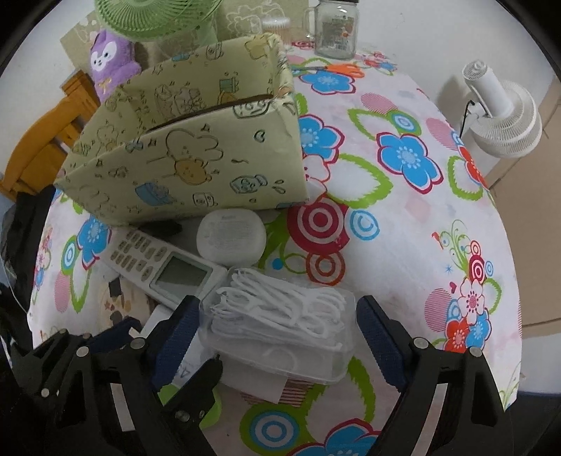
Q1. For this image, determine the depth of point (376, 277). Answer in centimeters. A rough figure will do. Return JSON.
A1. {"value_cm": 15}

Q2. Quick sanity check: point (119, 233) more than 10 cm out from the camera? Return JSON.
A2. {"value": true}

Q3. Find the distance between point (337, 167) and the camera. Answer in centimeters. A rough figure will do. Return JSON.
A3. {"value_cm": 19}

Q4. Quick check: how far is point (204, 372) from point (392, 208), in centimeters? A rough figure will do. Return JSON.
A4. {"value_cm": 19}

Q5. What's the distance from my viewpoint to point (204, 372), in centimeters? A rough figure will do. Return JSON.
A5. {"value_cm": 10}

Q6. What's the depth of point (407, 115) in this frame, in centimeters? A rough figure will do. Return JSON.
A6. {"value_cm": 21}

